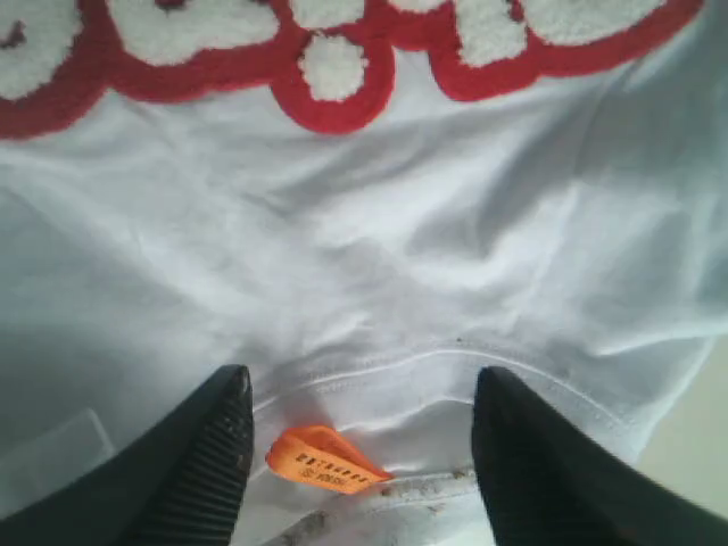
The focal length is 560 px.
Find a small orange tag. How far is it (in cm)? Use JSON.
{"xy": [325, 461], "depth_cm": 17.1}
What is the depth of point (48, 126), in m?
0.151
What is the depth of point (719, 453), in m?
0.241
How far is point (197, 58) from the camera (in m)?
0.157
